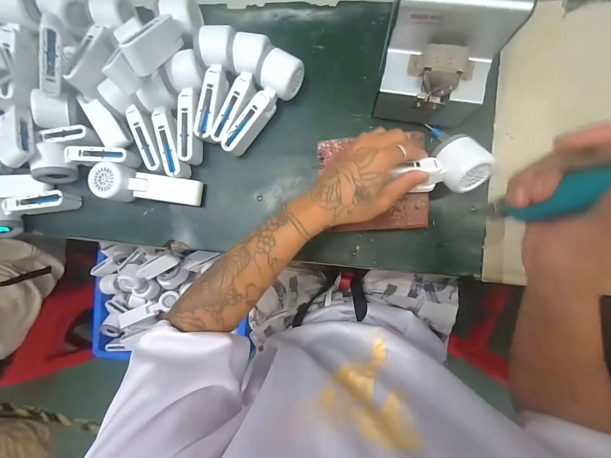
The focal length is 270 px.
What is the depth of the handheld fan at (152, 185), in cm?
42.0
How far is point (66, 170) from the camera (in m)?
0.407
